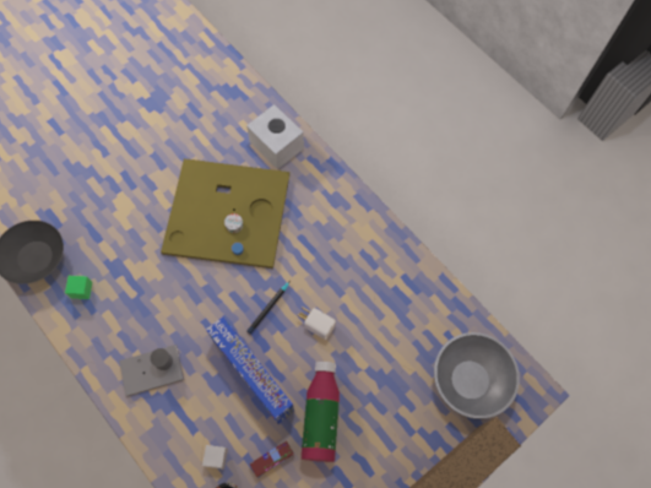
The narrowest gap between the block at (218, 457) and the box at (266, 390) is 3.0 inches.
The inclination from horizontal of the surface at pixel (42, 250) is 1°.
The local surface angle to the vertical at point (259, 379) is 90°.
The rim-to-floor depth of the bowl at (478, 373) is 1.7 inches.
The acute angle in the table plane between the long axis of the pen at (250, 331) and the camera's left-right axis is 54°.
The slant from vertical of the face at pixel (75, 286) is 89°.
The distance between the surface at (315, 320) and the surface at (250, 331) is 4.0 inches.
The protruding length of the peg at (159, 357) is 1.1 inches.
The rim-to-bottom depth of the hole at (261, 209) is 0.3 inches.
